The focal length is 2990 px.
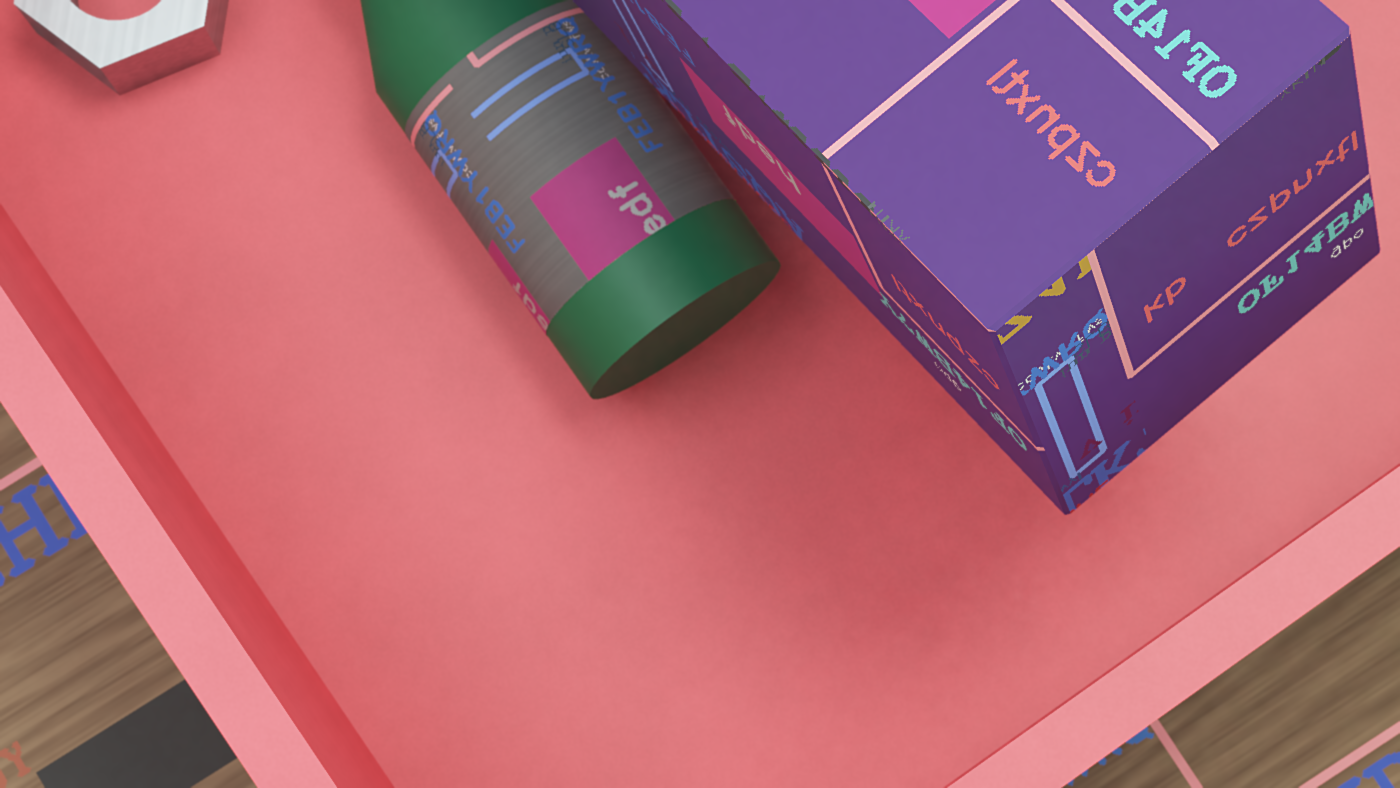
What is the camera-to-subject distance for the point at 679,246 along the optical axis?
56.3 cm

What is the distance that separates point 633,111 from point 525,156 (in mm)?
23

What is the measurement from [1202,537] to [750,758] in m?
0.101

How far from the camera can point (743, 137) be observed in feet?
1.665

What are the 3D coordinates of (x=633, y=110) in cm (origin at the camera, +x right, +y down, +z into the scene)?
(-1.3, -5.4, 57.2)

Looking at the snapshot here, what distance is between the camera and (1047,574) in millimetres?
596

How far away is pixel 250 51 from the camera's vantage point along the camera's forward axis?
61.6cm

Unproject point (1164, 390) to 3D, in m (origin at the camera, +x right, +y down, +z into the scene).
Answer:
(0.076, -0.001, 0.488)

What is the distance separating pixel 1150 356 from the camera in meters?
0.476

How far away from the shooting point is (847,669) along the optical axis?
59.3cm

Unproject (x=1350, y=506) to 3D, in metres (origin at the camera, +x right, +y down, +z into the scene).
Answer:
(0.105, 0.018, 0.480)

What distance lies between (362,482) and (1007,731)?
13.8 cm

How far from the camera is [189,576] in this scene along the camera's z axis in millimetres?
480

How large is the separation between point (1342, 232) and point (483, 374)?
0.190 metres

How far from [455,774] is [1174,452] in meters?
0.157

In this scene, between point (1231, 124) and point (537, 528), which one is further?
point (537, 528)

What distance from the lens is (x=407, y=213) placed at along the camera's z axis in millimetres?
610

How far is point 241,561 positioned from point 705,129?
0.135 metres

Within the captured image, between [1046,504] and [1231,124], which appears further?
[1046,504]

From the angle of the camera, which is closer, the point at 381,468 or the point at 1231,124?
the point at 1231,124

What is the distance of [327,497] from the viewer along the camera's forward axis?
23.62 inches
